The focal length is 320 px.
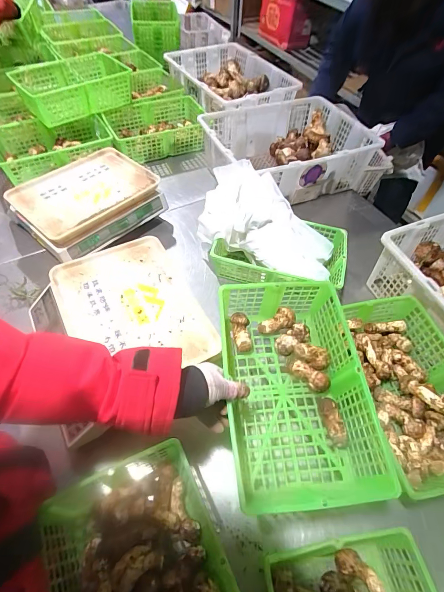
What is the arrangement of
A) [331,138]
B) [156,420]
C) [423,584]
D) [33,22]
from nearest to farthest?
[156,420] → [423,584] → [331,138] → [33,22]

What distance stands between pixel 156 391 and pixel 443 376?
0.61 m

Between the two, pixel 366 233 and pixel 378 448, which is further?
pixel 366 233

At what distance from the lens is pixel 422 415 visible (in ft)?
2.06

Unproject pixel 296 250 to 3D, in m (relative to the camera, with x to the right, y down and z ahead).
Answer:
(0.189, -0.116, 0.812)

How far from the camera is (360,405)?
0.50 m

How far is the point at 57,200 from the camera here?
808mm

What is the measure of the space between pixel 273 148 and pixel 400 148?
2.713 feet

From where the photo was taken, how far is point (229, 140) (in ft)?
3.88

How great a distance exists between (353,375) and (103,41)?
2.18 metres

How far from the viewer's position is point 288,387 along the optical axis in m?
0.57

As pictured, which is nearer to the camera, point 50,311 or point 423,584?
point 423,584

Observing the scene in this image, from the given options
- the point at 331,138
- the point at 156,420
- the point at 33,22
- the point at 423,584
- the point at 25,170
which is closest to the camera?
the point at 156,420

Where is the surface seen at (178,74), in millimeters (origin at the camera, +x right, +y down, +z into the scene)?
(-181, -931, 1341)

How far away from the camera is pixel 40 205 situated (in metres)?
0.80

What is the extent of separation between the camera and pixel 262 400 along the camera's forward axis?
21.97 inches

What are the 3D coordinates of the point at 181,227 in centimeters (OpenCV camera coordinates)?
(-11.8, -20.0, 92.7)

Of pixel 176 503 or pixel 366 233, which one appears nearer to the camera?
pixel 176 503

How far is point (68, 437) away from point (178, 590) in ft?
0.93

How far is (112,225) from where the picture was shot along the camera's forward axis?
0.81 m

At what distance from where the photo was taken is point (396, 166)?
69.25 inches

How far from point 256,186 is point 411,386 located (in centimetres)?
55.4

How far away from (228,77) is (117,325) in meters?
1.41
